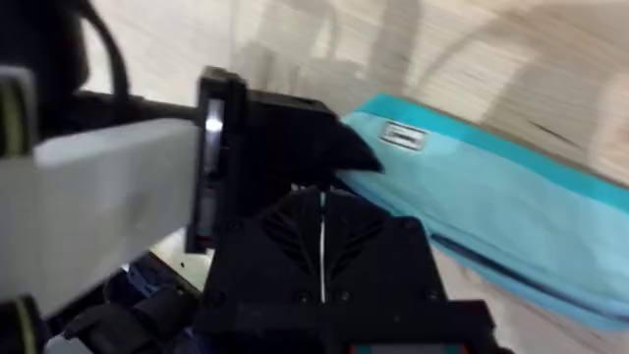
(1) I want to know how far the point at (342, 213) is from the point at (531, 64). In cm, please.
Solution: Looks like 20.5 cm.
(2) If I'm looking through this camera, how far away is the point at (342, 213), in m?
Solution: Around 0.154 m.
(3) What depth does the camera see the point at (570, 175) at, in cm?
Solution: Its depth is about 25.1 cm.
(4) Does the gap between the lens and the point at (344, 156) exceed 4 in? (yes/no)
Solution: Yes
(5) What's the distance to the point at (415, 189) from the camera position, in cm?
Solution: That's 23.8 cm.
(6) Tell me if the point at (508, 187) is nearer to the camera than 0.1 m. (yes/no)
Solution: No
